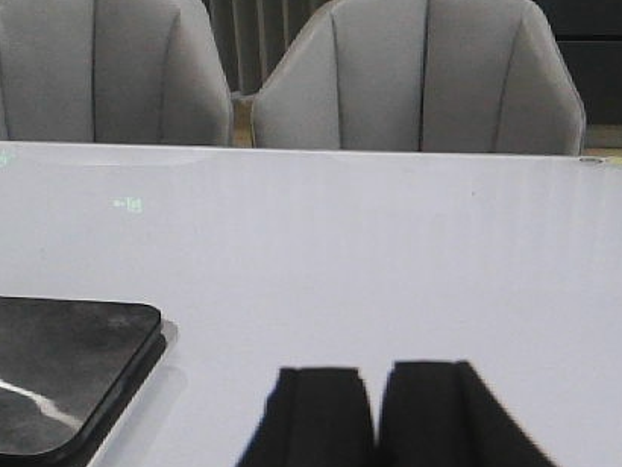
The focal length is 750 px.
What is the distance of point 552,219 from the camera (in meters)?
0.681

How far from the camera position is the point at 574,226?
66.2 centimetres

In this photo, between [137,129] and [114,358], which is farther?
[137,129]

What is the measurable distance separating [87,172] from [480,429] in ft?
2.642

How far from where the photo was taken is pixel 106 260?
633 mm

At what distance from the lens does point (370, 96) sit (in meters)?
1.153

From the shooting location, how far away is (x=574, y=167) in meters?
0.806

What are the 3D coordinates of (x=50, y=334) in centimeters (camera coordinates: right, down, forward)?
(-15.1, 5.9, 45.0)

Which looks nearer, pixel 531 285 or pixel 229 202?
pixel 531 285

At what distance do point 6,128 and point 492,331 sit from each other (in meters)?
0.966

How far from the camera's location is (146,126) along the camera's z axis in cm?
120.7

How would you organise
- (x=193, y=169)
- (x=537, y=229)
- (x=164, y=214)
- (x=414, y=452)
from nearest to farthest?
1. (x=414, y=452)
2. (x=537, y=229)
3. (x=164, y=214)
4. (x=193, y=169)

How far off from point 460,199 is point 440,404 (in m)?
0.642

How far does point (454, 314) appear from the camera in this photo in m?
0.527

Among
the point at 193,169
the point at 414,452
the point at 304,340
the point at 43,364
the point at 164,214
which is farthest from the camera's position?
the point at 193,169

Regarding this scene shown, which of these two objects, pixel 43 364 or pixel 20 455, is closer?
pixel 20 455

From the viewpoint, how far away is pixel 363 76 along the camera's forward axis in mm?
1149

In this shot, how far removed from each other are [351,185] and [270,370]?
1.133 feet

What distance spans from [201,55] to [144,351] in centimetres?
77.9

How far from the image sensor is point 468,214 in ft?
2.284

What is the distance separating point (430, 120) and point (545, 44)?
208mm

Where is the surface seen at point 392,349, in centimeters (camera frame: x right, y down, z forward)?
(5.3, 7.6, 48.9)

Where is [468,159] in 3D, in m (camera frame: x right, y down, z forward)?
(0.180, -0.084, 0.846)
